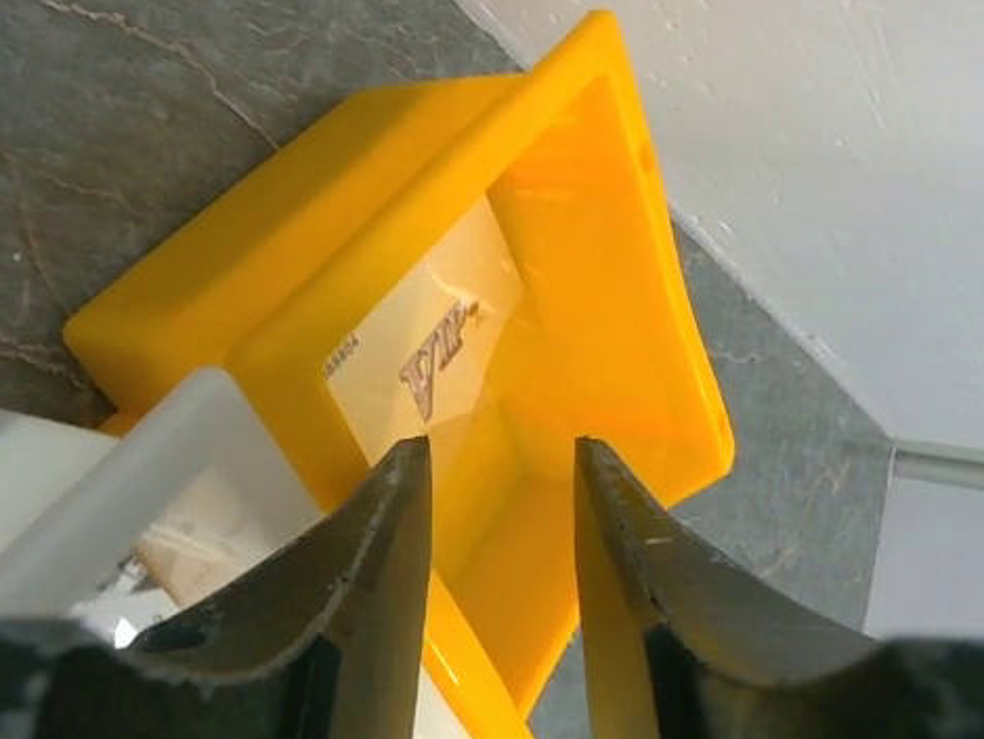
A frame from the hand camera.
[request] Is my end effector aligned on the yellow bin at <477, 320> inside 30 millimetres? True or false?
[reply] false
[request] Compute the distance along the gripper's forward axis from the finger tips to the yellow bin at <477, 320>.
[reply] About 0.071 metres, forward only.
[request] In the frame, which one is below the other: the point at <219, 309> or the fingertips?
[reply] The fingertips appear below the point at <219, 309> in the frame.
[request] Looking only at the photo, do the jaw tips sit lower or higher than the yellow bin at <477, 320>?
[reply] The jaw tips are lower in the photo.
